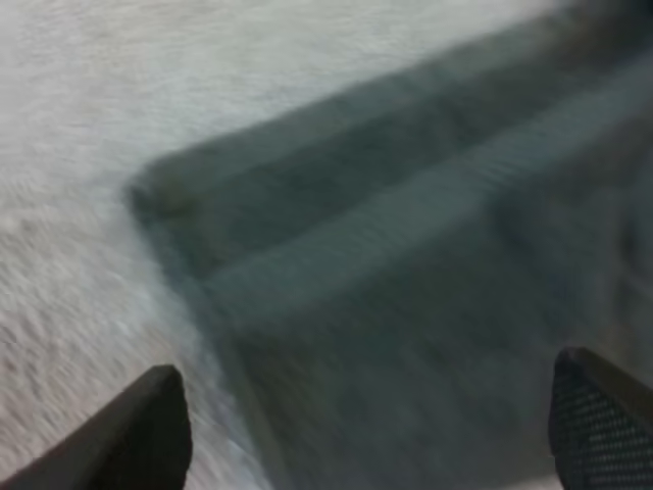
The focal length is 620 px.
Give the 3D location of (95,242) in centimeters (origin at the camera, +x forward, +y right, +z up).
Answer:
(21.6, -8.5, 0.5)

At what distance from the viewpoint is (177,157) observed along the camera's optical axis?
235 millimetres

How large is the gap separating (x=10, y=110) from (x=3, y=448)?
111mm

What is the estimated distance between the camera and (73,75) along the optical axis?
22.6 centimetres

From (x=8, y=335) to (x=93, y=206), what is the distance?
0.051 meters

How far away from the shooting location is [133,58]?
0.776 ft

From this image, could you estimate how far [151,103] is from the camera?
236mm

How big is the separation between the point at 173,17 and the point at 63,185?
3.19 inches

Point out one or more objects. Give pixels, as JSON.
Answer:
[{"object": "towel", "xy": [408, 306]}]

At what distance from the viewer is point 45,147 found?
0.710 feet

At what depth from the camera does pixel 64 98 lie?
22.3cm

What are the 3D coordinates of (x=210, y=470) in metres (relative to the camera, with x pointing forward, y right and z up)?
(0.209, -0.044, -0.072)

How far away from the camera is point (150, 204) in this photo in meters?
0.227

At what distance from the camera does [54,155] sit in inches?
8.56
